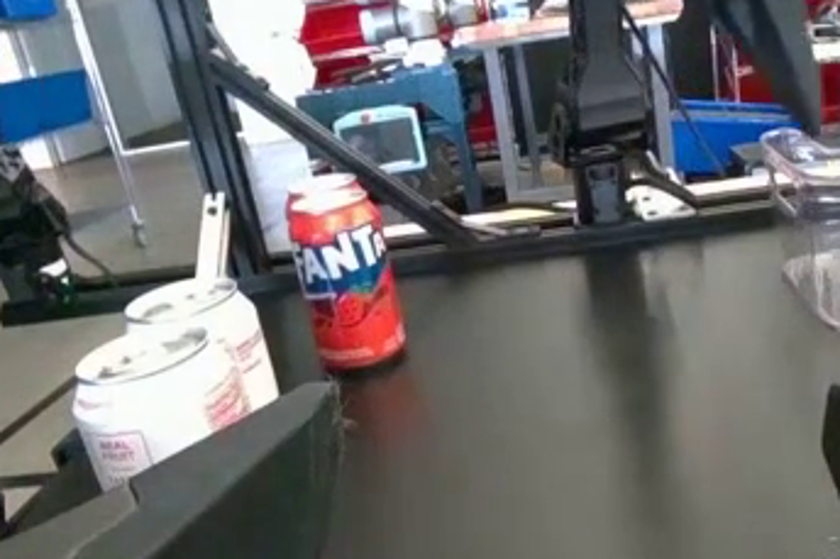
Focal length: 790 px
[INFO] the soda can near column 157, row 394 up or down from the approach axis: down
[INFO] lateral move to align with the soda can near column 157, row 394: left 153 mm
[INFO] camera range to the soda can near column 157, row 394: 315 mm
